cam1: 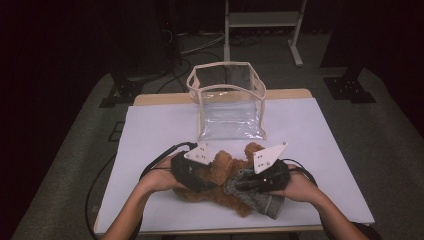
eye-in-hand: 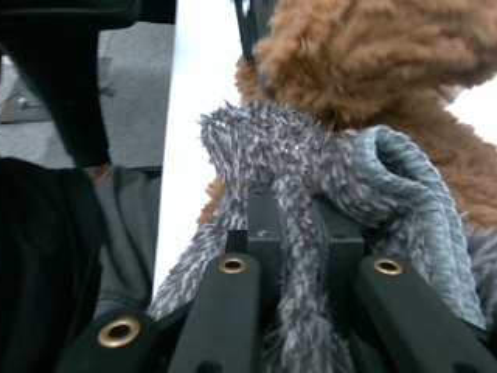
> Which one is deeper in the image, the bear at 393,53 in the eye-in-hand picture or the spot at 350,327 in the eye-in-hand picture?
the bear at 393,53 in the eye-in-hand picture
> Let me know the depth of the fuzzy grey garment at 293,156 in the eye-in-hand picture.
11.7cm
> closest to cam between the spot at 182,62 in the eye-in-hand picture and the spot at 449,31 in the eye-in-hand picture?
the spot at 449,31 in the eye-in-hand picture
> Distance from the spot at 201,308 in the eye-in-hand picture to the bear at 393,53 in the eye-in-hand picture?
9.8cm
